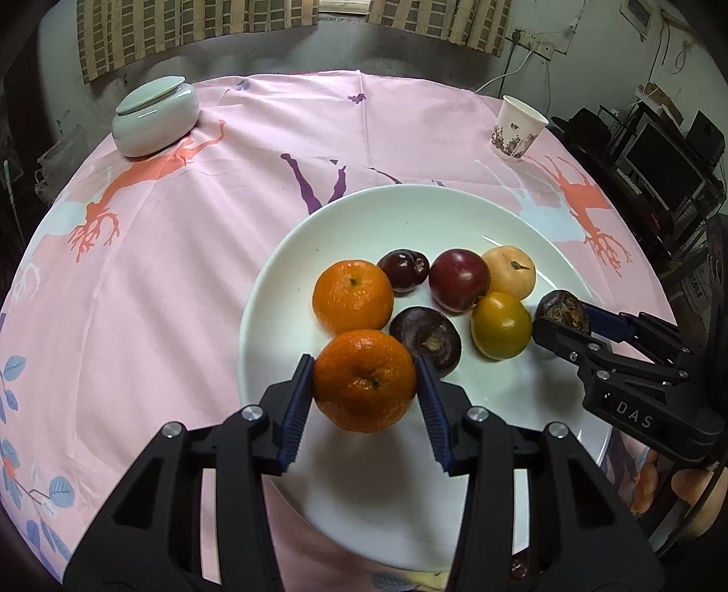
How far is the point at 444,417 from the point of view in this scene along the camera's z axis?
7.5 centimetres

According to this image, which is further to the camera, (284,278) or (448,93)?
(448,93)

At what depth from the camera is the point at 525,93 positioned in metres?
0.809

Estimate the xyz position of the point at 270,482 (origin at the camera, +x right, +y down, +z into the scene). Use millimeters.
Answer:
(-51, 103, 118)

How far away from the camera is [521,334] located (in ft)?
0.481

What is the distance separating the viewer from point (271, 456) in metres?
0.062

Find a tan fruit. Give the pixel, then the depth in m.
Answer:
[508, 272], 0.172 m

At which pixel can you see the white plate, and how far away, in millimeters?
[273, 292], 148 millimeters

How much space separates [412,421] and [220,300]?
0.142 metres

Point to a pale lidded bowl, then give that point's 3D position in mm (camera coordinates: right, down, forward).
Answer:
[155, 116], at (-260, -214, 223)

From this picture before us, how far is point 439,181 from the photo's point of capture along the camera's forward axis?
0.275 m

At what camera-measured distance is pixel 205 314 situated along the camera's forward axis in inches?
6.44

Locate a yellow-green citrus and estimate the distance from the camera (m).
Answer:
(501,326), 0.146 m

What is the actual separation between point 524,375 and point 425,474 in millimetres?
96

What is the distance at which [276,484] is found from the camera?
9.4 cm

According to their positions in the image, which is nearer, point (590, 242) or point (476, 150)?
point (590, 242)

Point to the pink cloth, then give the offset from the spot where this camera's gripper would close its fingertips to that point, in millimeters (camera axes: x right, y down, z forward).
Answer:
[182,255], offset (-142, -61, 54)

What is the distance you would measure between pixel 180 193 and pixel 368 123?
245mm

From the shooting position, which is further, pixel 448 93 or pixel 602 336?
pixel 448 93

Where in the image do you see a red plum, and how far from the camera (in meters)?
(460, 280), 0.159 meters

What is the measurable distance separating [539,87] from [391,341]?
4.351 feet

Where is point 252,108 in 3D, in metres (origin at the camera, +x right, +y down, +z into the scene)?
(-0.162, -0.262, 0.319)

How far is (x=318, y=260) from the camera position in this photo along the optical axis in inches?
6.80
